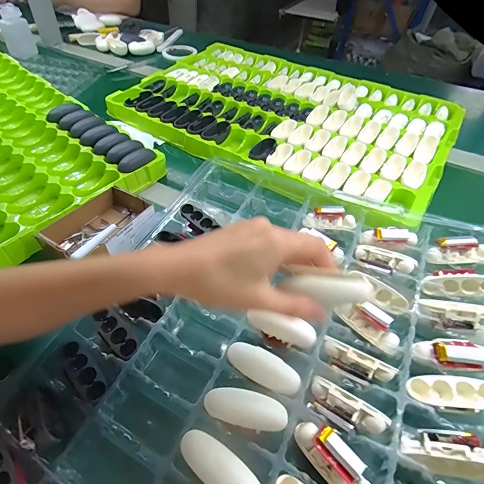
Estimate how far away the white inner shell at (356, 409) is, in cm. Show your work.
Edges: (311, 382), (387, 430)
Physical span ≈ 7.4 cm
Span in pixels = sqrt((387 - 311)^2 + (430 - 382)^2) = 90 px
Focal length ≈ 320 px
Depth = focal length * physical span / span in pixels = 320 * 7.4 / 90 = 26.3 cm
